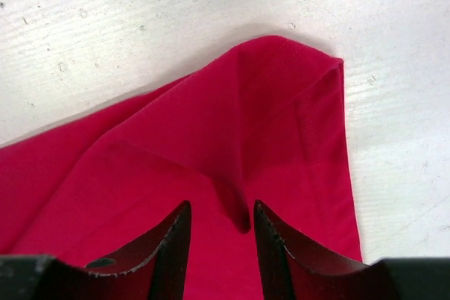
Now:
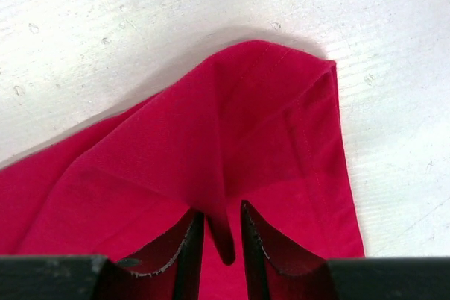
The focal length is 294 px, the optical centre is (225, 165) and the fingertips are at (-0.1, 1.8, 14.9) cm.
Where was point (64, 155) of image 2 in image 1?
[93, 128]
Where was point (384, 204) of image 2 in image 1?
[380, 201]
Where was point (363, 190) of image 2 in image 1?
[361, 185]
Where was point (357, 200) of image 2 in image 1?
[355, 195]
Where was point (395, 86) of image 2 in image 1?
[394, 88]
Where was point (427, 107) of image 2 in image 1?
[423, 110]
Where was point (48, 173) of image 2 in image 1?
[77, 143]
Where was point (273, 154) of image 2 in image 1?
[281, 142]
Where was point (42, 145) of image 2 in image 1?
[74, 117]
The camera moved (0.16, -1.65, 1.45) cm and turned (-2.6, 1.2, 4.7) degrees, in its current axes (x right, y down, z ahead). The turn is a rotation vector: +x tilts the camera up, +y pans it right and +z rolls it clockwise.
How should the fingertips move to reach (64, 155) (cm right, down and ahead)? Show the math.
In image 1: (93, 128)
Lens distortion: small
Without the rotation = (93, 128) rotated by (2.6, -1.2, -4.7) degrees = (82, 125)
Parallax in y = 125 - 155 = -30 px
Pixels from centre = 125 - 165 = -40 px
Depth = (focal length * move down - pixels from centre * move ahead) / parallax = (294 * (-1.65) - (-40) * 1.45) / (-30) = (-485.1 - (-58)) / (-30) = -427.1 / (-30) = 14.2 cm
Right of the camera = (x - centre x) * depth / focal length = (64 - 225) * 14.2 / 294 = -7.8 cm
Down from the camera = (y - centre y) * depth / focal length = (155 - 165) * 14.2 / 294 = -0.5 cm
From the fingertips = (right, down, depth) - fingertips = (-7.8, -0.5, 14.2) - (-0.1, 1.8, 14.9) = (-7.7, -2.3, -0.7) cm
Would closing now pinch that exact spot? no
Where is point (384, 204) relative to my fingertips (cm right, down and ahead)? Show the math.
In image 1: (380, 201)
Lens distortion: small
Without the rotation = (380, 201) rotated by (2.6, -1.2, -4.7) degrees = (374, 175)
Parallax in y = 175 - 204 = -29 px
Pixels from centre = 175 - 165 = 10 px
Depth = (focal length * move down - pixels from centre * move ahead) / parallax = (294 * (-1.65) - 10 * 1.45) / (-29) = (-485.1 - 14.5) / (-29) = -499.6 / (-29) = 17.2 cm
Right of the camera = (x - centre x) * depth / focal length = (384 - 225) * 17.2 / 294 = 9.3 cm
Down from the camera = (y - centre y) * depth / focal length = (204 - 165) * 17.2 / 294 = 2.3 cm
From the fingertips = (right, down, depth) - fingertips = (9.3, 2.3, 17.2) - (-0.1, 1.8, 14.9) = (9.4, 0.5, 2.3) cm
Would closing now pinch that exact spot? no
